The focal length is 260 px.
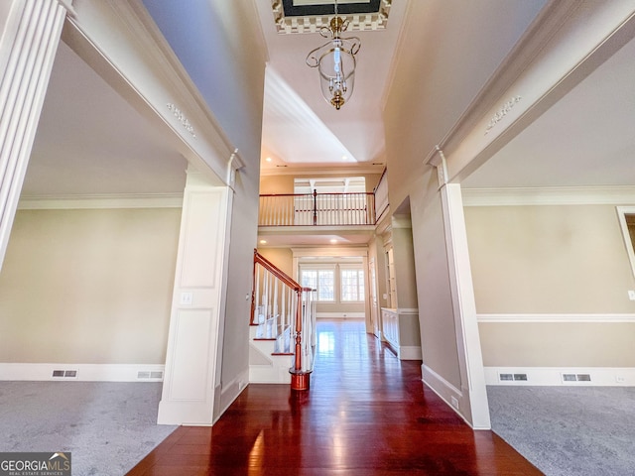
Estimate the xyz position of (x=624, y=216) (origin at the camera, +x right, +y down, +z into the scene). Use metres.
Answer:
(4.22, -0.29, 3.51)

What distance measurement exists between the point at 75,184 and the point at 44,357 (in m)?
2.36

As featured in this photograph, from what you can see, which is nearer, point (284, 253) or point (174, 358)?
point (174, 358)

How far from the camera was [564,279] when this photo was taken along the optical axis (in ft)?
11.1

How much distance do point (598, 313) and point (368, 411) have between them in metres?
3.32

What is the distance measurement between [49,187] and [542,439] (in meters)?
5.96

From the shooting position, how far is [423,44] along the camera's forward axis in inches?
124

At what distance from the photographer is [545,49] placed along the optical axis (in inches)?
53.5

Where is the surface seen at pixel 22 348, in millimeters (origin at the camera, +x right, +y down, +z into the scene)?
(-3991, 1496, 3457)

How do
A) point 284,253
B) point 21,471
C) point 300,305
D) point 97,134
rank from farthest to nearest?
1. point 284,253
2. point 300,305
3. point 97,134
4. point 21,471

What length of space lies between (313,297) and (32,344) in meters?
3.86

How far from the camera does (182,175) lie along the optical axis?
3.10 m

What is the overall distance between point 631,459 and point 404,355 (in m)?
2.65

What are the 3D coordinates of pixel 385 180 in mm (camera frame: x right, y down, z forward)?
(1485, -1247, 5586)

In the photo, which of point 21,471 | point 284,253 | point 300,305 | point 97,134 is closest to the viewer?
point 21,471

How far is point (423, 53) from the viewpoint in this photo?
3131 mm

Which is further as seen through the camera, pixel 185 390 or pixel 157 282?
pixel 157 282

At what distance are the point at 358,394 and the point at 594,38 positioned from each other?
3167 mm

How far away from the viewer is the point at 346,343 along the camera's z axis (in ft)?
18.0

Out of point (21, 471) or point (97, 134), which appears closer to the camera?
point (21, 471)

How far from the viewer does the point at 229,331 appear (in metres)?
2.57

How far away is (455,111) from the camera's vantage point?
229 cm

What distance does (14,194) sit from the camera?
0.77 meters
